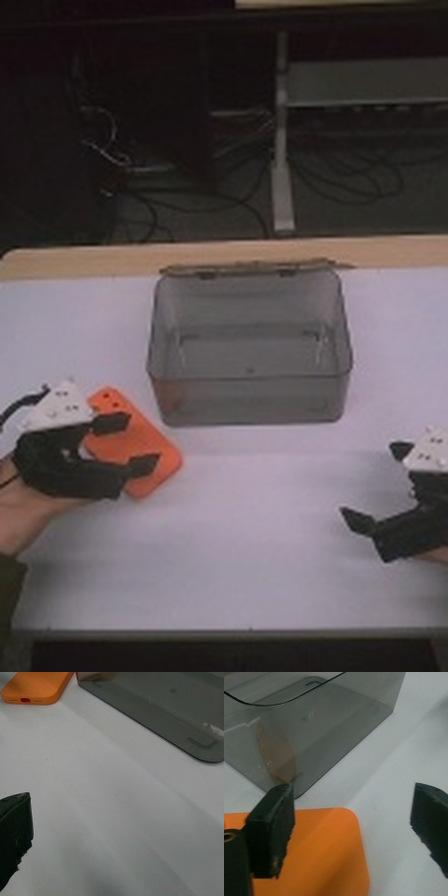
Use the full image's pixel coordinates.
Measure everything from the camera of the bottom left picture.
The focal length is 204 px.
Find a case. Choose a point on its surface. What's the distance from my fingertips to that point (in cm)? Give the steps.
Where the fingertips would meet: pixel (127, 795), depth ~ 11.2 cm
Case: pixel (36, 686), depth ~ 26.4 cm
Forward = object depth - fingertip depth = 26.4 - 11.2 = 15.2 cm
Right of the fingertips ~ -10.6 cm
Down from the fingertips ~ -13.4 cm
Straight-line distance = sqrt(forward**2 + right**2 + down**2) = sqrt(15.2**2 + (-10.6)**2 + (-13.4)**2) = 22.9 cm
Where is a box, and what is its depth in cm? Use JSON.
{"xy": [193, 705], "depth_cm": 24.0}
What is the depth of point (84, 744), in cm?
20.4
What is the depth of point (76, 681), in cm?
29.1
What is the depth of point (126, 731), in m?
0.214
